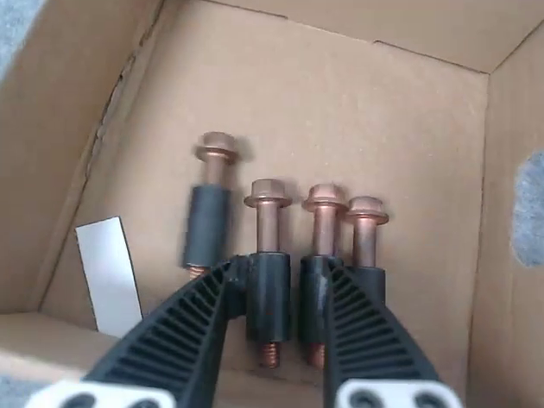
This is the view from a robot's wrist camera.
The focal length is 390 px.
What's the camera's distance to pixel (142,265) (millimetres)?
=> About 171 mm from the camera.
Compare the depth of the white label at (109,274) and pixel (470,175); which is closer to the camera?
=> I'd say the white label at (109,274).
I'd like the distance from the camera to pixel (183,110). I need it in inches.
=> Roughly 7.6 in.
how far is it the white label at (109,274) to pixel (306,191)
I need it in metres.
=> It comes to 0.096 m.
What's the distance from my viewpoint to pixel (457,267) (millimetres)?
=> The camera is 188 mm from pixel (457,267).
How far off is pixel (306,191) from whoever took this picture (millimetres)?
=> 189 mm.
